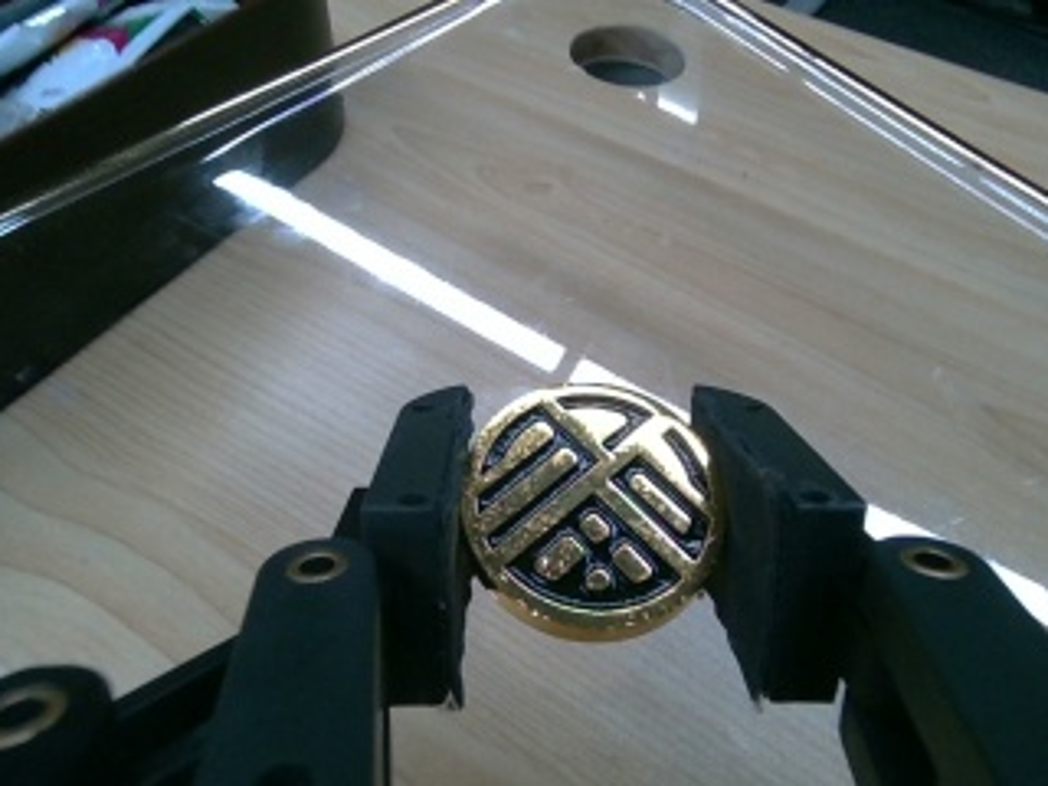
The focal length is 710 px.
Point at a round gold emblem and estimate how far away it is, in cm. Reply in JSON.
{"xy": [591, 515], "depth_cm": 8.7}
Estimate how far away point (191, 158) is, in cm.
20.4
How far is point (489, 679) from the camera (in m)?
0.16
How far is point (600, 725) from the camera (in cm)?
15.5
